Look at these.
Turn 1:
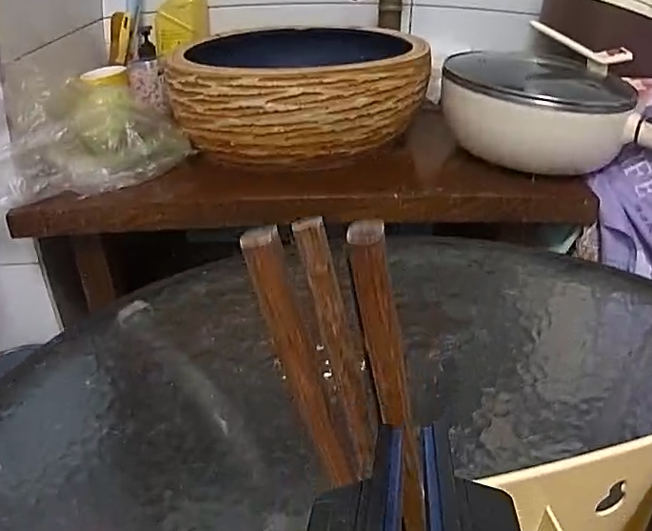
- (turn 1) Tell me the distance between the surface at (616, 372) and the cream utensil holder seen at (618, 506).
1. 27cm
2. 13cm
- 1
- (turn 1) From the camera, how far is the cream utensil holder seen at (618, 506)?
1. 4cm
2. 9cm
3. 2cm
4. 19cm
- 4
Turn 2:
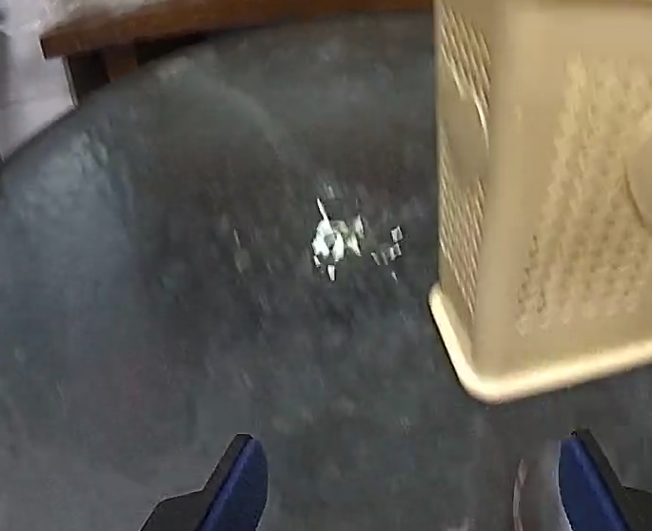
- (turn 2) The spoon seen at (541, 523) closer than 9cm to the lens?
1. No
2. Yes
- 1
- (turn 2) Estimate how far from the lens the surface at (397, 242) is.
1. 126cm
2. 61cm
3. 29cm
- 3
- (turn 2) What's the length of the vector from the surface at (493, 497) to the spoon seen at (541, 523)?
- 2cm
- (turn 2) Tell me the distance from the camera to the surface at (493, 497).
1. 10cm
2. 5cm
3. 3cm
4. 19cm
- 4
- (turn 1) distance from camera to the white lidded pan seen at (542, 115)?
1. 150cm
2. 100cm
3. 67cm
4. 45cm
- 3
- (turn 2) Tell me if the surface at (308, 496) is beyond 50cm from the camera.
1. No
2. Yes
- 1
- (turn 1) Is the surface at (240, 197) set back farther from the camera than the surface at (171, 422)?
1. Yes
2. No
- 1
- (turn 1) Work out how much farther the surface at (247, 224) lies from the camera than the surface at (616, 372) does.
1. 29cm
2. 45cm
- 1
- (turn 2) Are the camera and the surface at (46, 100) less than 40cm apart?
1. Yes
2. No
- 2
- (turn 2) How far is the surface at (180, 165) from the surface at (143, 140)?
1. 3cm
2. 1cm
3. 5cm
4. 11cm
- 3
